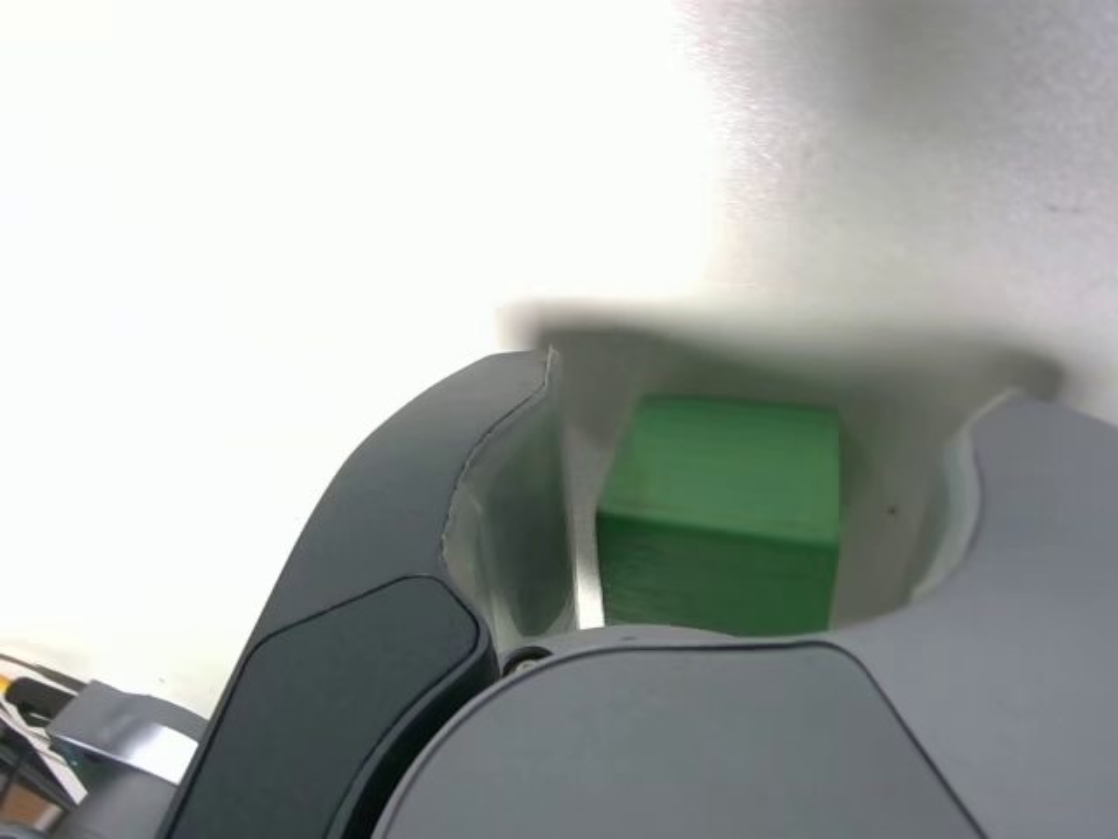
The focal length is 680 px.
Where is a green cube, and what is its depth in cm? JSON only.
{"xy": [720, 514], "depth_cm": 10.9}
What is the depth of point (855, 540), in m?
0.149
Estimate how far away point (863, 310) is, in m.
0.120
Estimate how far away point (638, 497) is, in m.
0.114
